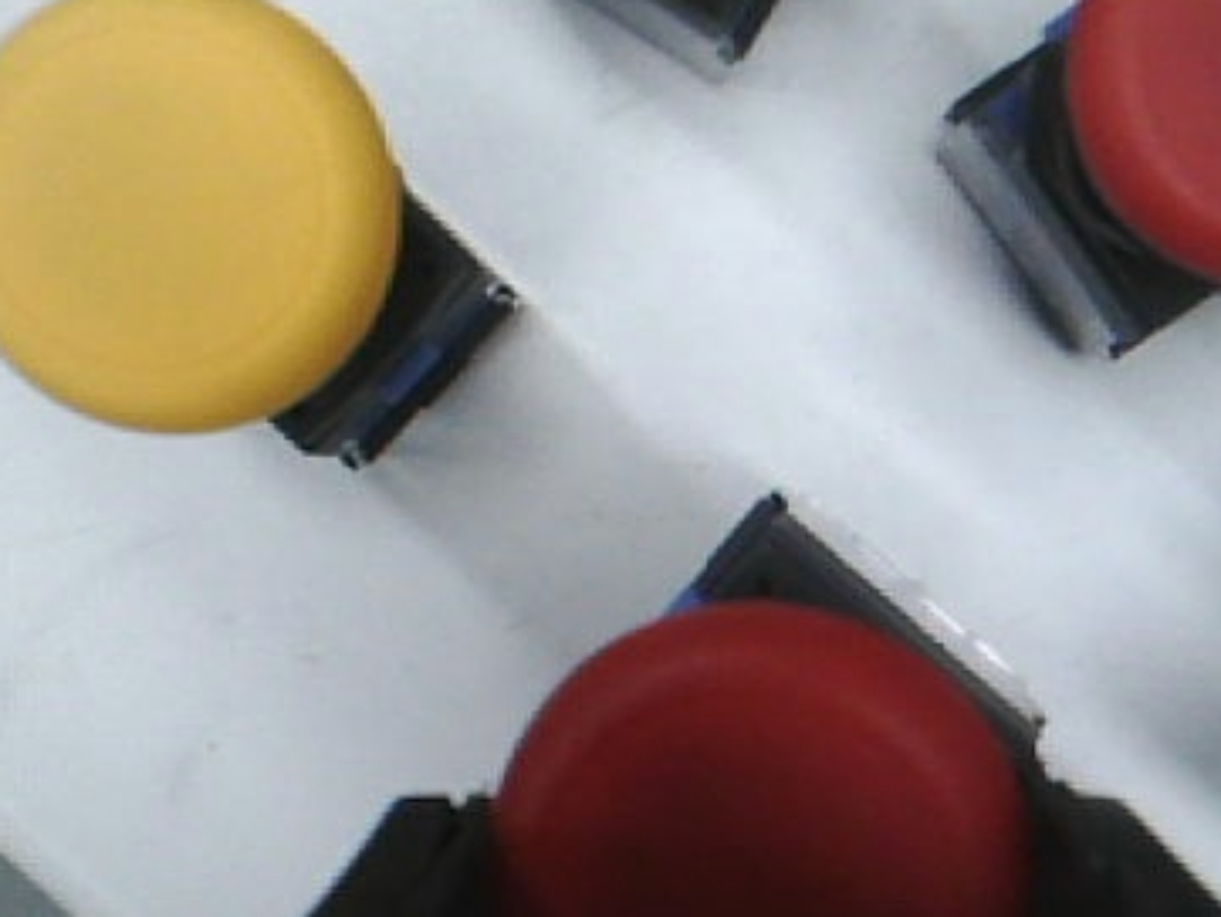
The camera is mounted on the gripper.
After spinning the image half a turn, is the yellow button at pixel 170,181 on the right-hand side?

Yes.

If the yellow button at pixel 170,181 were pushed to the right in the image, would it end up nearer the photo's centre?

Yes.

